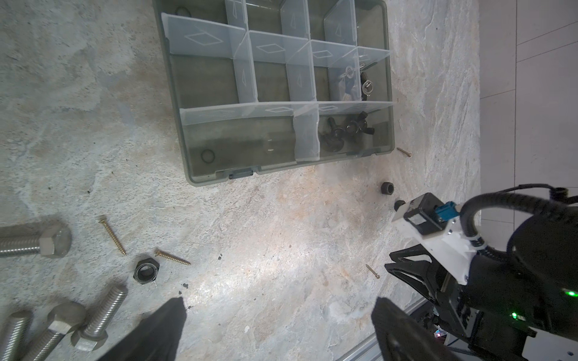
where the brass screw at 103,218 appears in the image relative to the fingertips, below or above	above
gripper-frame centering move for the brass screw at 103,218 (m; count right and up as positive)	(-0.170, -0.022)
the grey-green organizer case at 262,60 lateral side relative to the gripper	left
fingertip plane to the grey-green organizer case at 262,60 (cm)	24.0
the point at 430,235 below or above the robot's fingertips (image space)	above
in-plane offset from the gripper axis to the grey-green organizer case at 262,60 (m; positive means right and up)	(-0.018, 0.112)
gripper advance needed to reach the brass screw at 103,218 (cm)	10.7
